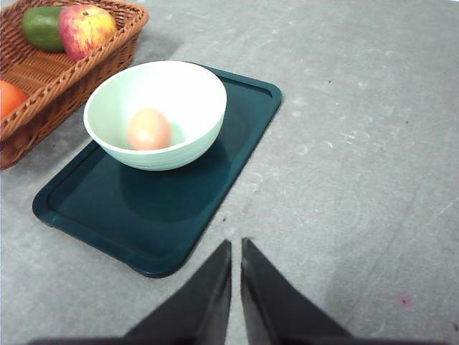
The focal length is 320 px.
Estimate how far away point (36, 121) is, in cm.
33.8
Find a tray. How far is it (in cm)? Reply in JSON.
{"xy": [145, 218], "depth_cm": 29.7}
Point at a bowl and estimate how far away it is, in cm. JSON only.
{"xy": [183, 90], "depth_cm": 34.4}
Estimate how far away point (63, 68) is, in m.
0.435
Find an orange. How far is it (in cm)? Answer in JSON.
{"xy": [13, 97], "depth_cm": 33.8}
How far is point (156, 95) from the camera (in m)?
0.348
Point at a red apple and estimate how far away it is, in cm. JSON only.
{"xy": [87, 25], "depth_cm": 37.9}
